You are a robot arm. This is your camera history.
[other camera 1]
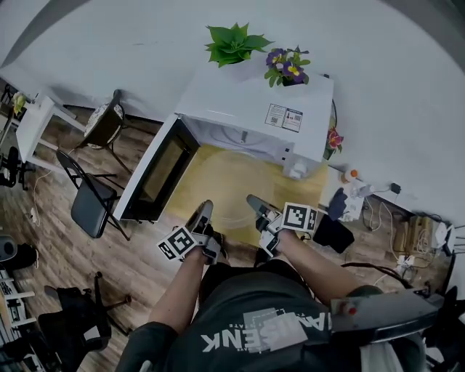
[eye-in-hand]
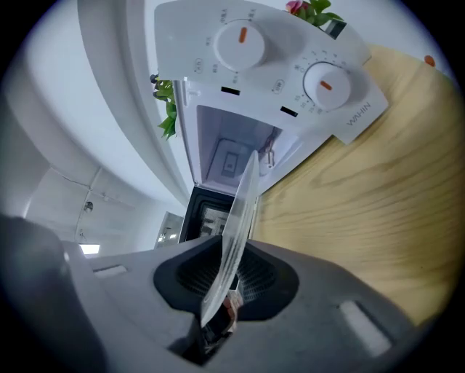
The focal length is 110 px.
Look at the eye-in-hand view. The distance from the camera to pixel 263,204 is 38 centimeters.
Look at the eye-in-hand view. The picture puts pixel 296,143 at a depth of 19 centimeters.
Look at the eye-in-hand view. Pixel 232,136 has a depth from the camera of 49 centimeters.
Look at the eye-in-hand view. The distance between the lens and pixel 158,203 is 269 centimeters.
